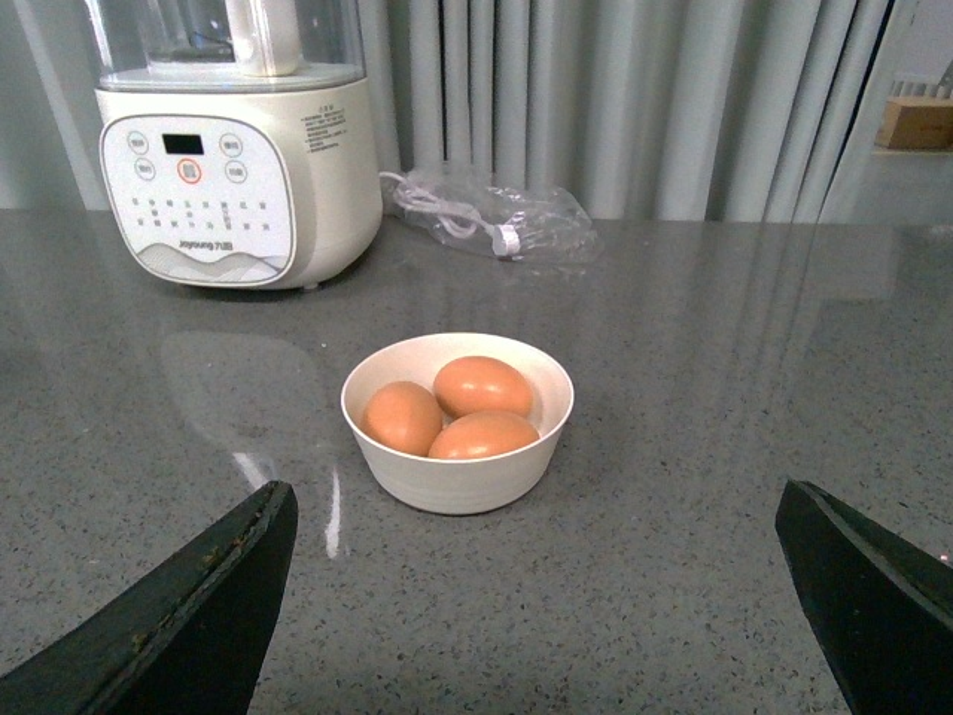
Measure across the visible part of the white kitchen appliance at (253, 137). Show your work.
Physical size: about 21.0 cm
Endpoints: (100, 151), (371, 128)
Apparent size = sqrt((371 - 100)^2 + (151 - 128)^2) = 272 px
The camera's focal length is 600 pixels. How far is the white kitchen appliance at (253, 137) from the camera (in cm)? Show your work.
Distance = focal length * physical size / apparent size = 600 * 21.0 / 272 = 46.3 cm
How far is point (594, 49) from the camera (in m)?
0.644
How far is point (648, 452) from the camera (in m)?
0.335
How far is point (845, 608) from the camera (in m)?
0.084
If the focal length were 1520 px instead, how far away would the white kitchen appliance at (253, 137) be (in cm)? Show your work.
Distance = focal length * physical size / apparent size = 1520 * 21.0 / 272 = 117.4 cm
